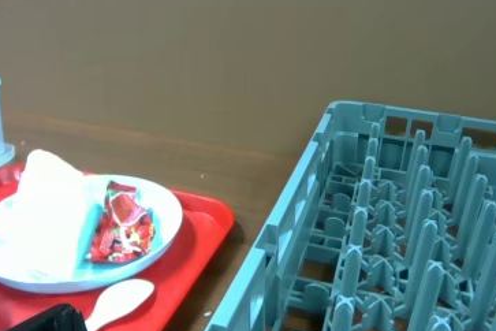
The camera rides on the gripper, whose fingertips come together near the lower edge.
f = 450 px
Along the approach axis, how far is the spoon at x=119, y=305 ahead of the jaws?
19.6 cm ahead.
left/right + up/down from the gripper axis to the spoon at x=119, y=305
You'd move 13.6 cm left and 17.2 cm down.
